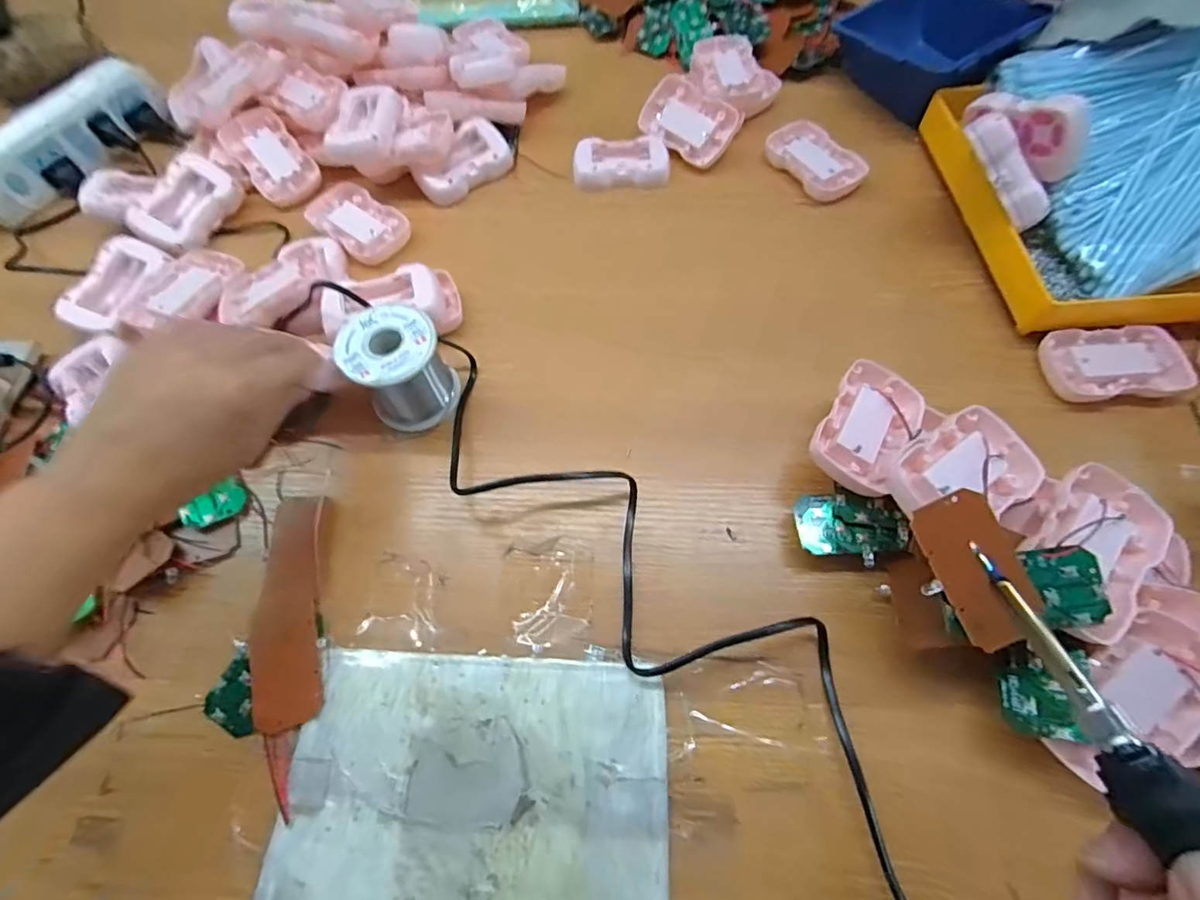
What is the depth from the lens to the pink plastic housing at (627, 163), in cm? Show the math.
Opposite edges: (572, 165), (670, 161)
True size across the line of sight: about 8.9 cm
Size in the image = sqrt((670 - 572)^2 + (165 - 161)^2) = 98 px
Focal length: about 520 px
Distance from the camera = focal length * true size / size in the image = 520 * 8.9 / 98 = 47.2 cm
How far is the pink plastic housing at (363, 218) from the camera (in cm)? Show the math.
Opposite edges: (321, 193), (399, 252)
True size across the line of sight: about 8.4 cm
Size in the image = sqrt((399 - 321)^2 + (252 - 193)^2) = 98 px
Distance from the camera = focal length * true size / size in the image = 520 * 8.4 / 98 = 44.6 cm
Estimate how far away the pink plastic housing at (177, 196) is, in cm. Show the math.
Opposite edges: (221, 167), (150, 243)
True size across the line of sight: about 8.9 cm
Size in the image = sqrt((221 - 150)^2 + (243 - 167)^2) = 104 px
Distance from the camera = focal length * true size / size in the image = 520 * 8.9 / 104 = 44.5 cm
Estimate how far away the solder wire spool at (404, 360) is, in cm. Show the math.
Opposite edges: (353, 313), (443, 420)
True size across the line of sight: about 9.5 cm
Size in the image = sqrt((443 - 353)^2 + (420 - 313)^2) = 140 px
Distance from the camera = focal length * true size / size in the image = 520 * 9.5 / 140 = 35.3 cm
